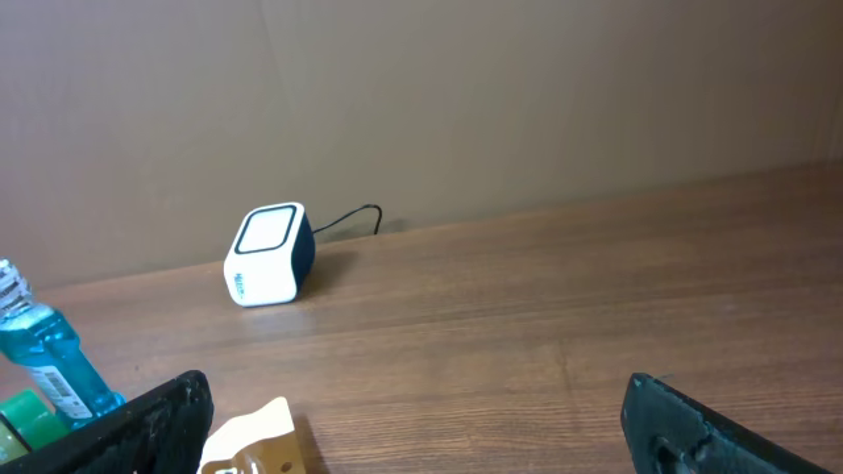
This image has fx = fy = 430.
What's the depth of the scanner at (270,254) in this frame? Tell me briefly.
=> The scanner at (270,254) is at a depth of 505 mm.
Which direction and how far sideways to align the fingertips with the scanner at (270,254)? Use a full sentence.
=> The arm's lateral step to align the jaws with the scanner at (270,254) is 176 mm left.
